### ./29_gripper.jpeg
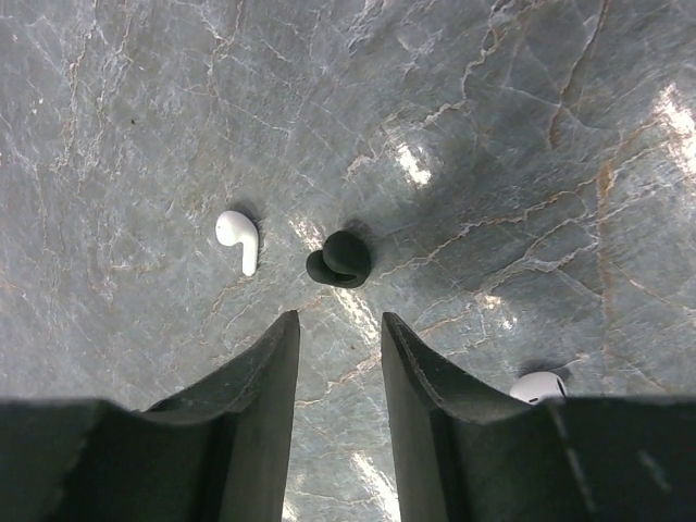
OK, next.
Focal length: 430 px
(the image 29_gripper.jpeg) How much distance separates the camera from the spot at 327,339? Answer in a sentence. The depth is 19.5 cm.
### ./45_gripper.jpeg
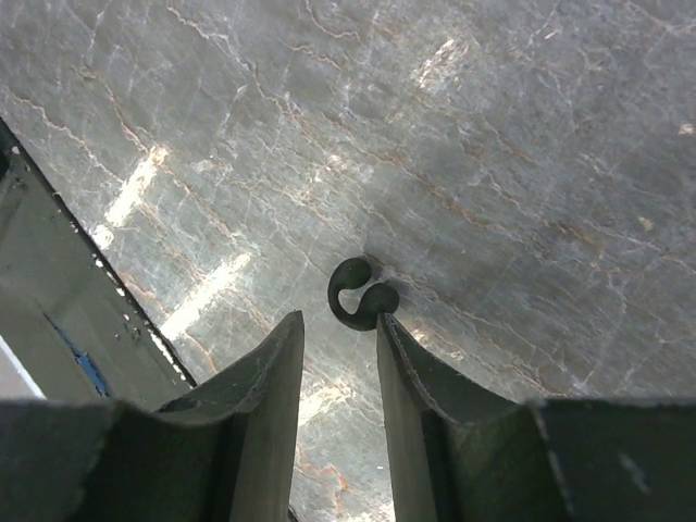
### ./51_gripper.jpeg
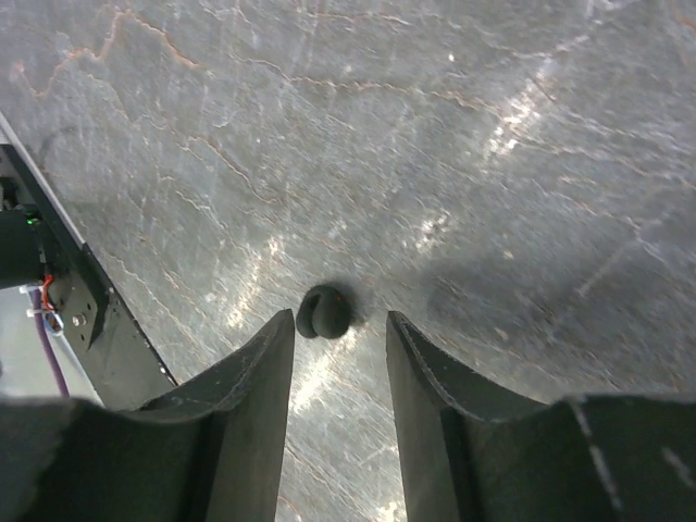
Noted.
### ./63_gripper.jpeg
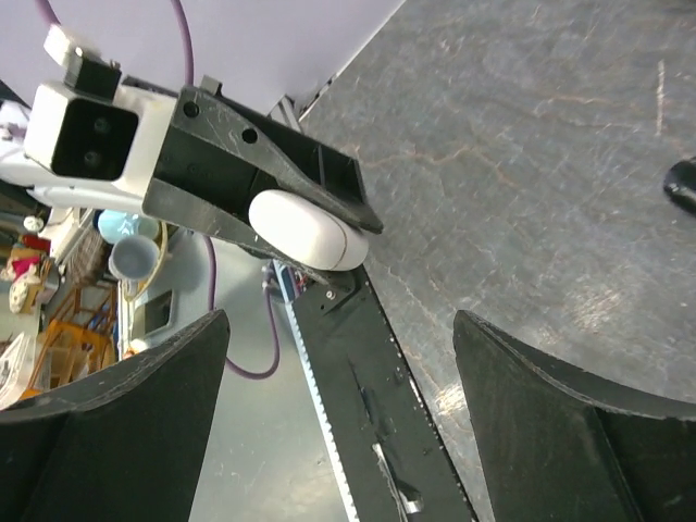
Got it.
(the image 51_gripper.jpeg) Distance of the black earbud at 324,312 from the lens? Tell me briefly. Estimated at 16.9 cm.
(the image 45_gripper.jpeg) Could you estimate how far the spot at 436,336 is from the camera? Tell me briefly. Looks like 15.7 cm.
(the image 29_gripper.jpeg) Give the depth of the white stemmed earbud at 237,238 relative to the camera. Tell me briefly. Roughly 18.1 cm.
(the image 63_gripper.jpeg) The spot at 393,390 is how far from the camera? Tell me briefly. Looks like 42.8 cm.
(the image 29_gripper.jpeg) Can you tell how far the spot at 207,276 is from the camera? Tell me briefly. Maybe 21.6 cm.
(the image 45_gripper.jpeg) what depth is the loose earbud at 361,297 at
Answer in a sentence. Its depth is about 16.3 cm.
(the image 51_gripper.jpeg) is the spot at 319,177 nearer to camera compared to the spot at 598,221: No.
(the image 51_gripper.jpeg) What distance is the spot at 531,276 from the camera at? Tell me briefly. About 12.8 cm from the camera.
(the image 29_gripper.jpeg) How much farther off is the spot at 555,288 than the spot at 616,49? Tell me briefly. 3.3 cm, approximately.
